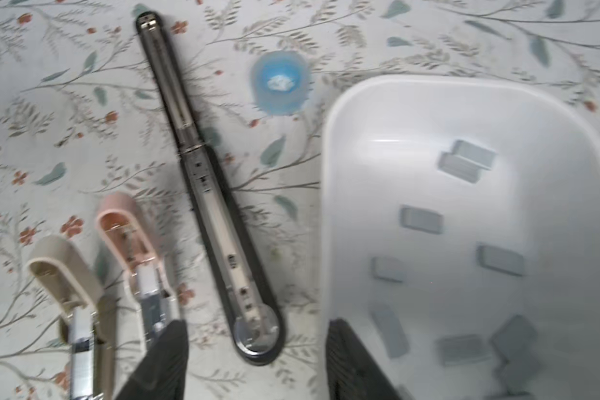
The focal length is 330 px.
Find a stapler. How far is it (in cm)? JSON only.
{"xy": [207, 191], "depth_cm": 23.5}
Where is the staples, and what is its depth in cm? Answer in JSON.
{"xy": [421, 218], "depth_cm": 23.8}
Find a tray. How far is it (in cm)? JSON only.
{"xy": [438, 83], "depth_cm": 21.4}
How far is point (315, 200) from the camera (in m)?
0.26
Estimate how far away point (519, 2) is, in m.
0.32
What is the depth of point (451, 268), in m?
0.23
